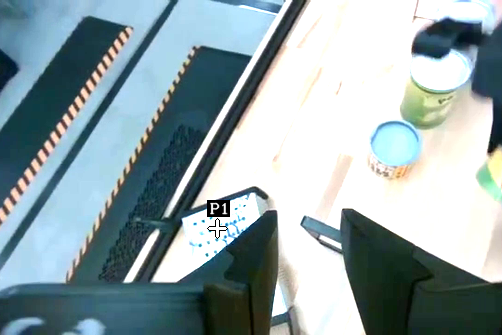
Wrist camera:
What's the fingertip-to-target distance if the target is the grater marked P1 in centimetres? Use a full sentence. Measured at the fingertips, my distance to the grater marked P1 is 34.3 cm.
